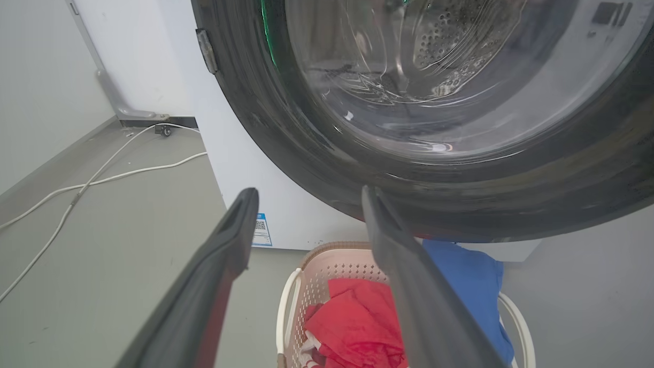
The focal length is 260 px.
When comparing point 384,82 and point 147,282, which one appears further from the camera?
point 147,282

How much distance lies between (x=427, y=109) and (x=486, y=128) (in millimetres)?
87

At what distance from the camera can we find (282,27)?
287 millimetres

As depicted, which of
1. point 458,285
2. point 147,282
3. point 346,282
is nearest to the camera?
point 458,285

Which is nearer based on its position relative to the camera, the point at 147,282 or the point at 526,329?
the point at 526,329

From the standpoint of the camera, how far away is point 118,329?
1.592ft

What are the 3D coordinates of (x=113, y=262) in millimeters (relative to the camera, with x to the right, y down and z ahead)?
(-502, 186, 596)

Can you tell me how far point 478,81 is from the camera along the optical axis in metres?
0.349

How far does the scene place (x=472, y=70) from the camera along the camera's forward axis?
0.345 meters

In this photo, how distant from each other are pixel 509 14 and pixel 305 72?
0.827 feet

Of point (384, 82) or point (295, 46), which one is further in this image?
point (384, 82)

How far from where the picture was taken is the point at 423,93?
1.221ft

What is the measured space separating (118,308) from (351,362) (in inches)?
19.04

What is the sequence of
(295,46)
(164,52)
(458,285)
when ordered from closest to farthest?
(295,46) → (458,285) → (164,52)

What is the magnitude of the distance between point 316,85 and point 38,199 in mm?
996

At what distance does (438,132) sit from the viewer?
380 mm

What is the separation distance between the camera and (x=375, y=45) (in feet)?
1.101

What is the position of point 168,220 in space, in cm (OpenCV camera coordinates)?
(-42.6, 9.9, 69.3)

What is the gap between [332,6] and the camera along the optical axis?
0.302 metres

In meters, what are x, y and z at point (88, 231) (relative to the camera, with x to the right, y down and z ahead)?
(-0.635, 0.127, 0.669)

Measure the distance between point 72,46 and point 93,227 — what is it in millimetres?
642

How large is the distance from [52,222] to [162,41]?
65.0 centimetres

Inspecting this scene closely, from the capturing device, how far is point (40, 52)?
72.0cm
